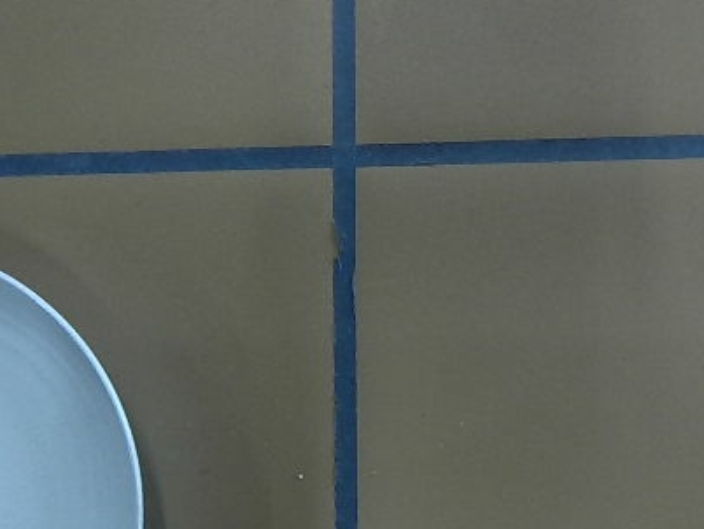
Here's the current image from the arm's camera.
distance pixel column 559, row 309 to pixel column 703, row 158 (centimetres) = 9.0
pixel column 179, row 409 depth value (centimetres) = 36.2
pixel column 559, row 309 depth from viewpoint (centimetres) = 35.2
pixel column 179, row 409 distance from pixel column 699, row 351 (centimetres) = 23.0
